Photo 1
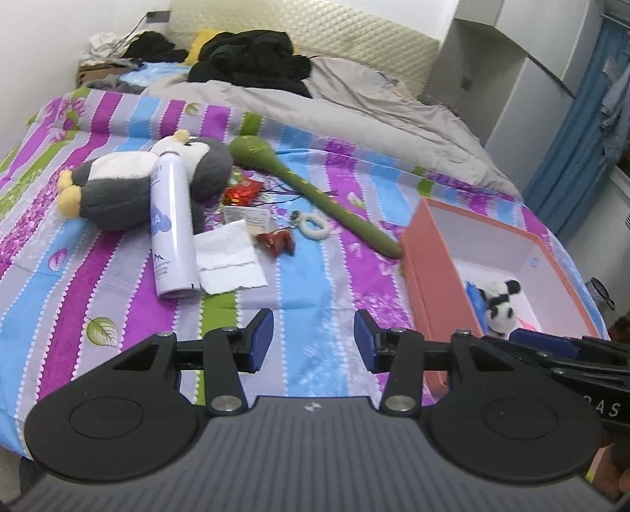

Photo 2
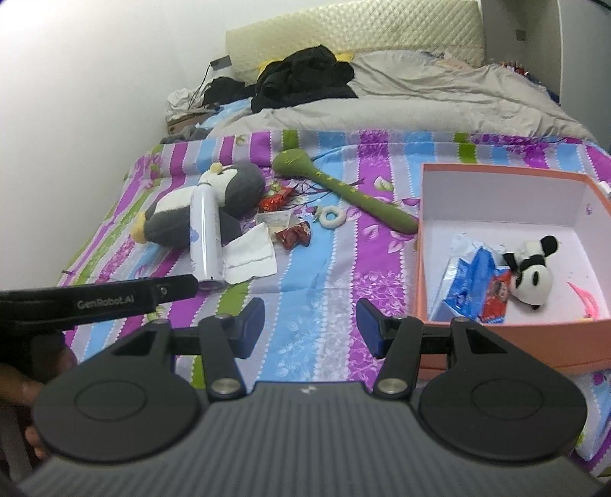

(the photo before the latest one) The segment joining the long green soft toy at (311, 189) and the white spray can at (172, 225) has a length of 30.3 centimeters.
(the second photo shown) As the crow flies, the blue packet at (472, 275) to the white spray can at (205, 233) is 43.4 centimeters.
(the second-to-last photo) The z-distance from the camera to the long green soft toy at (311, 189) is 58.0 centimeters.
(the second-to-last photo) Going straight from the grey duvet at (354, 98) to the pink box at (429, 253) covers 81.8 centimeters.
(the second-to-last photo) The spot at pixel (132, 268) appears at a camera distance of 36.5 centimeters.
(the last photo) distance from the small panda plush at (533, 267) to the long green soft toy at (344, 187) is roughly 39.8 centimeters
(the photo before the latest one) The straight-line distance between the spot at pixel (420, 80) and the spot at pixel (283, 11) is 106.1 centimeters.
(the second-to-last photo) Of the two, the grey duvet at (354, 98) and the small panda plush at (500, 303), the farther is the grey duvet.
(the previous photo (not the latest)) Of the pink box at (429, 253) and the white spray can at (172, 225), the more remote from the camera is the pink box.
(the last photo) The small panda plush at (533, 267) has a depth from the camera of 28.7 centimeters.
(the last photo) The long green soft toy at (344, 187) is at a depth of 58.3 centimeters.
